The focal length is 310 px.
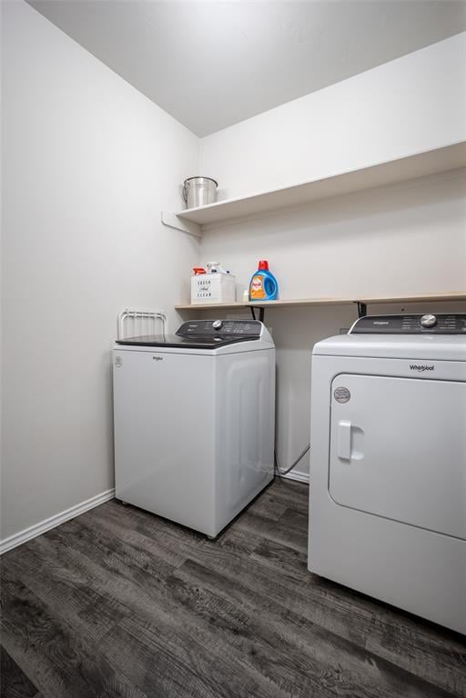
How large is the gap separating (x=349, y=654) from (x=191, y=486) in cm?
82

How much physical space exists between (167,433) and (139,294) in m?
0.93

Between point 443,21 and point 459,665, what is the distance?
2.59m

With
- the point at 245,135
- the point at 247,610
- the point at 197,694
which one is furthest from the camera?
the point at 245,135

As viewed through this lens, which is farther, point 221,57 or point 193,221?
point 193,221

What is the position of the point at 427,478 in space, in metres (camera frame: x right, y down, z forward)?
(0.63, 0.42, 1.01)

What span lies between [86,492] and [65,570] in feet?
1.52

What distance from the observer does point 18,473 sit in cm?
143

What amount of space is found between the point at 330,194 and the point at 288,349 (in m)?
0.98

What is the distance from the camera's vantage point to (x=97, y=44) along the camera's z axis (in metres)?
1.62

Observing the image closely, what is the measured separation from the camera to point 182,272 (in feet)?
7.63

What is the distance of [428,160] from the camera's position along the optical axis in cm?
146

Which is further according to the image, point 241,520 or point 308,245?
point 308,245

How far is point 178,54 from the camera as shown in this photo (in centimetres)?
169

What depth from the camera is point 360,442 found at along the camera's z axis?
1116mm

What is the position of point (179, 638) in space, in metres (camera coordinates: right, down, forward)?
(-0.17, 0.94, 1.01)

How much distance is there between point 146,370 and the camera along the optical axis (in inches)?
63.6

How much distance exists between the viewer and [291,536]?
4.99ft

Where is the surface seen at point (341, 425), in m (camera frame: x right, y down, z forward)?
(0.39, 0.28, 1.13)

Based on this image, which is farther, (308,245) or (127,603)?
(308,245)

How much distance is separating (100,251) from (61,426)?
964 millimetres

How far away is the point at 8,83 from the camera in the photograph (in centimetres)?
134

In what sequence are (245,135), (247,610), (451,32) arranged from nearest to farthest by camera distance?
(247,610)
(451,32)
(245,135)
